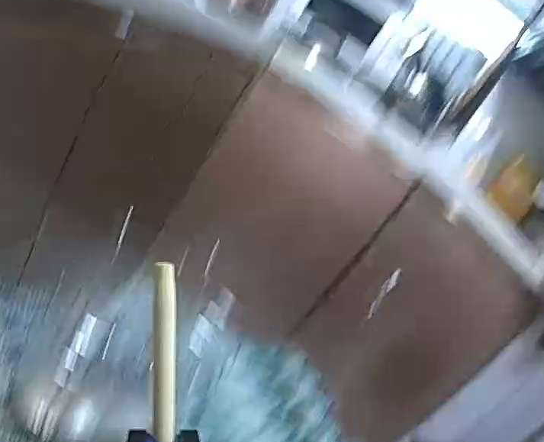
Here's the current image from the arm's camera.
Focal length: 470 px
Which of the spot at pixel <34, 29> and the spot at pixel <56, 79> is at the front, depth-wise?

The spot at pixel <34, 29>

I need to know: is the spot at pixel <527, 380> over 80 inches from the camera? Return a boolean.

False

Work out how far the spot at pixel <374, 227> is from the camera's viewpoint.

43.8 inches

Does the spot at pixel <290, 100> lie beyond 90 inches of the camera? Return a boolean.

False

How far away from the viewer does the spot at pixel <23, 166> sit?

19.6 inches

Distance of the spot at pixel <28, 317> from camera < 33 inches? Return a boolean.

True

